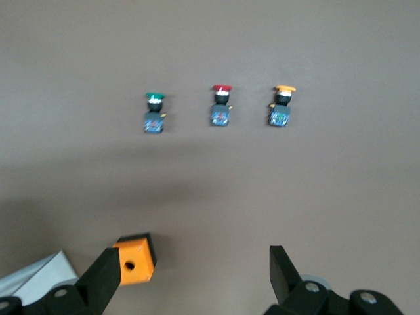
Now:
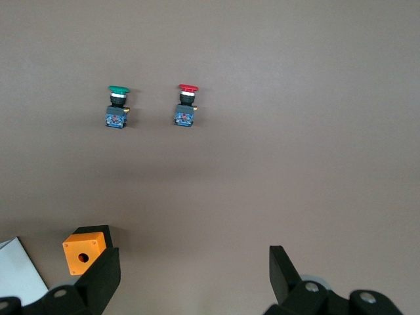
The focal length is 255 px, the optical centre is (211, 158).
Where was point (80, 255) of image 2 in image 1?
[126, 263]
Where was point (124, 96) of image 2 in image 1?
[160, 101]
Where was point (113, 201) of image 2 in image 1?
[153, 207]
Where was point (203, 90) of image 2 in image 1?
[236, 89]
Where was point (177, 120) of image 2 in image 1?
[214, 120]
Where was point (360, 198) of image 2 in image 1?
[403, 185]
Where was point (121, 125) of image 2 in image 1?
[158, 129]
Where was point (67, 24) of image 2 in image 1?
[104, 39]
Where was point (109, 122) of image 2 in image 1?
[148, 128]
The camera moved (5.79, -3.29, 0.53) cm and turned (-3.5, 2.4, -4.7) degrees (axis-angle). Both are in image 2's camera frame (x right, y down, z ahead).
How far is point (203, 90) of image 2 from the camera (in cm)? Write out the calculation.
In image 1: (236, 89)
Lens distortion: small
With the camera's turn undone = (236, 89) rotated by (3.5, -2.4, 4.7) degrees = (232, 74)
Disparity in x = 232 - 203 = 29 px
Pixels from centre = 232 - 211 = 21 px
Depth = (focal length * move right - pixels from centre * move ahead) / disparity = (255 * 5.79 - 21 * 0.53) / 29 = (1476.45 - 11.13) / 29 = 1465.32 / 29 = 50.5 cm
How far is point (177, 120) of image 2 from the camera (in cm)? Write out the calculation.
In image 1: (214, 120)
Lens distortion: small
With the camera's turn undone = (214, 120) rotated by (3.5, -2.4, 4.7) degrees = (207, 104)
Disparity in x = 207 - 177 = 30 px
Pixels from centre = 207 - 211 = -4 px
Depth = (focal length * move right - pixels from centre * move ahead) / disparity = (255 * 5.79 - (-4) * 0.53) / 30 = (1476.45 - (-2.12)) / 30 = 1478.57 / 30 = 49.3 cm
